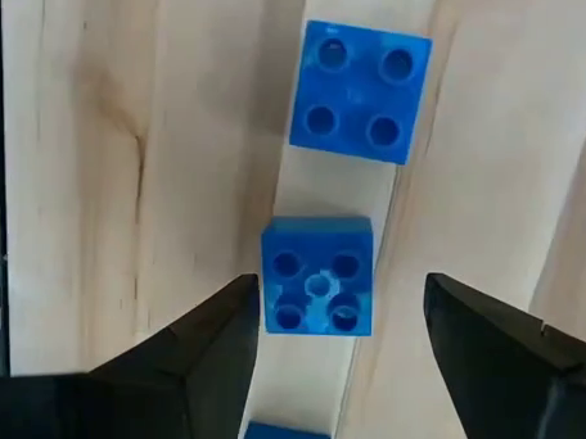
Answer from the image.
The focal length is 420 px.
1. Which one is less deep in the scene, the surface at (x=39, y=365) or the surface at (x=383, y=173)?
the surface at (x=383, y=173)
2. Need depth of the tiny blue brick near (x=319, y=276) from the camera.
around 11.6 cm
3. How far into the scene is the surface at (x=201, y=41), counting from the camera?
around 12.5 cm
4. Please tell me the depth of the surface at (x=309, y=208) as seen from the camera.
around 13.3 cm
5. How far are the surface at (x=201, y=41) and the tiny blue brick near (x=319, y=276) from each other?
around 7.8 cm
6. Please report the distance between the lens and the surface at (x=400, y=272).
around 13.4 cm
